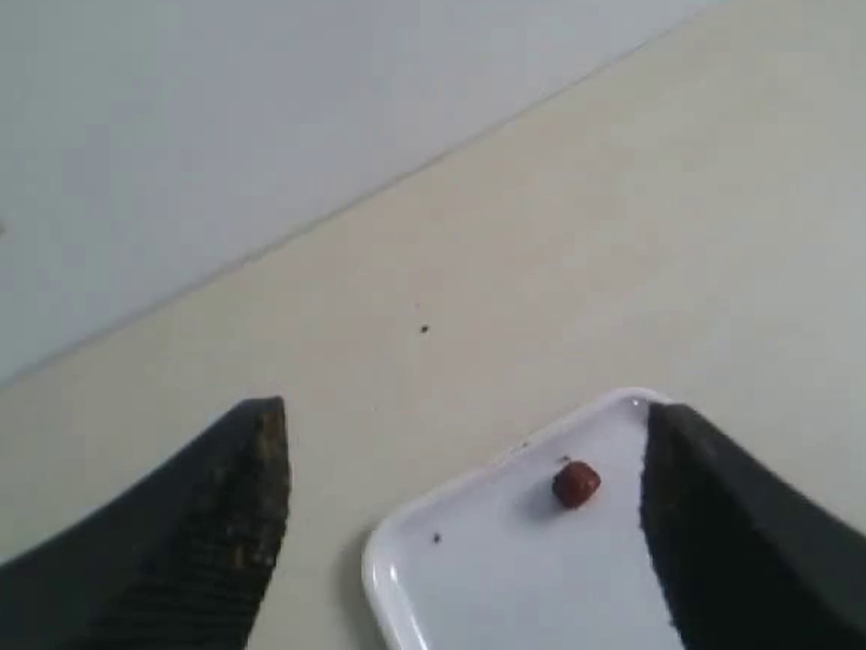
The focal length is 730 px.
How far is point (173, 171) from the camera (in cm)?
39.9
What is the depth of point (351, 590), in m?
0.374
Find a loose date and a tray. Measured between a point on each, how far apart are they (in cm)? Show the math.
Loose date: at (575, 484), depth ≈ 37.8 cm
Tray: at (497, 590), depth ≈ 37.0 cm
Gap across the image ≈ 6.4 cm
Depth gap = 37.8 − 37.0 = 0.8 cm
Straight-line distance = √(gap across the image² + depth gap²) = √(6.4² + 0.8²) = 6.4 cm
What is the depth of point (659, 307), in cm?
44.9
